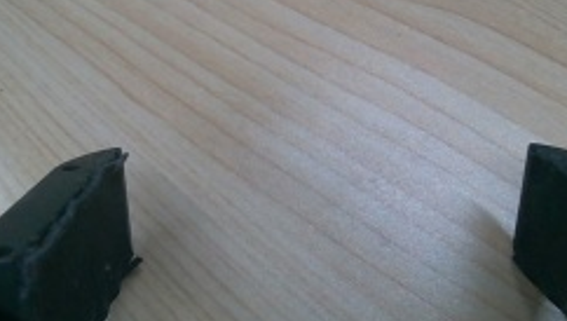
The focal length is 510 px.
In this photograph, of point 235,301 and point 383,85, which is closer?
point 235,301

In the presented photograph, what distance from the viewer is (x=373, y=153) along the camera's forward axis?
115mm

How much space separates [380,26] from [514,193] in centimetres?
5.3

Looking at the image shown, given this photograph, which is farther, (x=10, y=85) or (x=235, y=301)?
(x=10, y=85)

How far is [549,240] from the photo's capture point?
8.2 cm

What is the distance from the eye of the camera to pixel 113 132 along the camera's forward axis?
0.117 metres

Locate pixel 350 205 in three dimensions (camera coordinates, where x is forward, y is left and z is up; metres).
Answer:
(0.109, -0.014, -0.009)

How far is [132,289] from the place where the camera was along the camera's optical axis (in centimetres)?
10.1

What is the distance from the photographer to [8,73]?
0.405 ft

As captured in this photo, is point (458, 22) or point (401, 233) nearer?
point (401, 233)

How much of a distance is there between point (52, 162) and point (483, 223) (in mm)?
94

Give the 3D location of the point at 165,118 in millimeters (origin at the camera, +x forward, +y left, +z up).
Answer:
(118, 28, 10)

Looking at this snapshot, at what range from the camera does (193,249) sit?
105 mm

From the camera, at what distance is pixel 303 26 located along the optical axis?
131 mm

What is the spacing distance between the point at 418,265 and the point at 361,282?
0.012 m

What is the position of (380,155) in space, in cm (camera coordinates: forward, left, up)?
(11.4, -2.2, 0.1)

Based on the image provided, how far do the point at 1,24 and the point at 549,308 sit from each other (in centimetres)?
14.4

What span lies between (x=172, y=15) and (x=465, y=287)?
0.096 m

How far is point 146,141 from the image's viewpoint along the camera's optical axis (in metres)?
0.116

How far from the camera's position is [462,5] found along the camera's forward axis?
0.135 meters

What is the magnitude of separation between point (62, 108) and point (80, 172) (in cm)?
5.2
